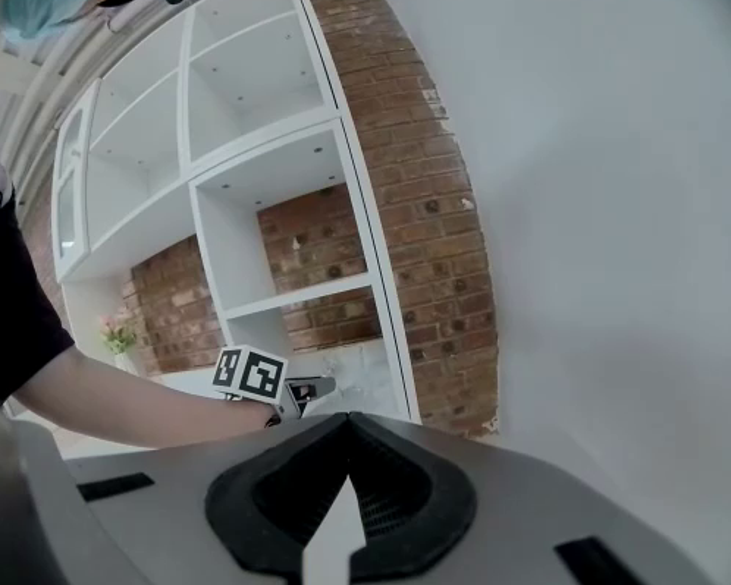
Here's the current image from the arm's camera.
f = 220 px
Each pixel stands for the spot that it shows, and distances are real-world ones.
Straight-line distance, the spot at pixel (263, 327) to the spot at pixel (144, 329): 76.4 centimetres.
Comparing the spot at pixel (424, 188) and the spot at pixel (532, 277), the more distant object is the spot at pixel (424, 188).
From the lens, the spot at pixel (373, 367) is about 58.6 centimetres away.
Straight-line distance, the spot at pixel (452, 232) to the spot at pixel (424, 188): 15.0 centimetres.
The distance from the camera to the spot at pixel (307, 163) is 38.5 centimetres.
